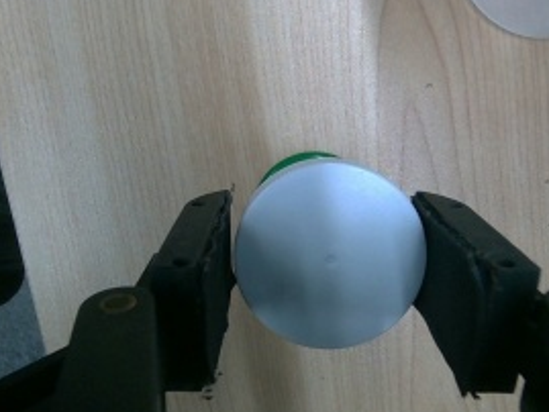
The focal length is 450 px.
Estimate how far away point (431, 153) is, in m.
0.141
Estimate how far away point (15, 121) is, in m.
0.139
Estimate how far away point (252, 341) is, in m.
0.150
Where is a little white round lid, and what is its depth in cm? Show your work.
Pixel: (329, 237)
Opposite edges: (300, 344), (360, 166)
Span in the image = √((360 - 300)² + (344 - 166)²) = 188 px
Physical span ≈ 3.8 cm
Depth = focal length × physical span / span in the image = 450 × 3.8 / 188 = 9.1 cm
